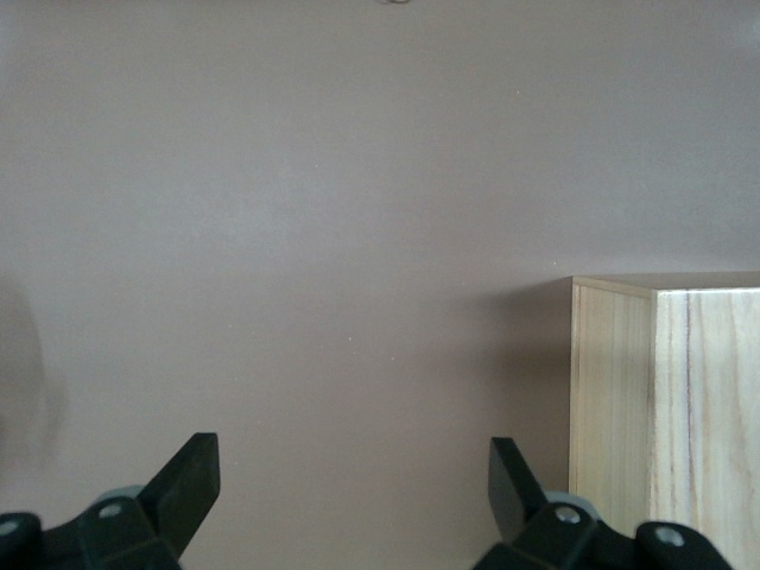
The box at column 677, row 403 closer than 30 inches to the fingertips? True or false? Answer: true
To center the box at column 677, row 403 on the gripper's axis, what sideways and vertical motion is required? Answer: 11.2 inches right, 2.6 inches down
